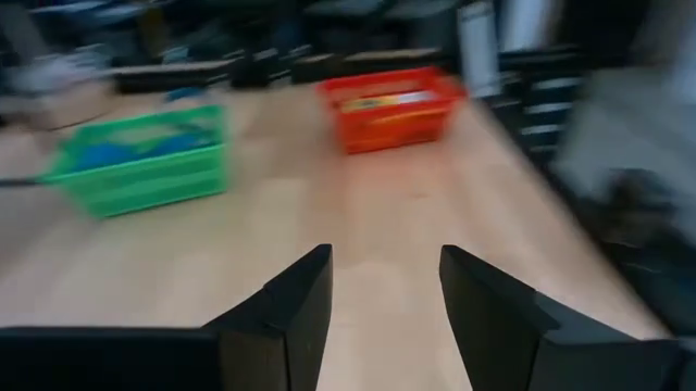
Operator: To put the small green slotted plastic basket at pixel (148, 183) where the red basket at pixel (395, 125) is, should it go right or left in the photo?
Robot: Right
Operator: In the robot's view, is the red basket at pixel (395, 125) narrower than 7 cm?
Robot: No
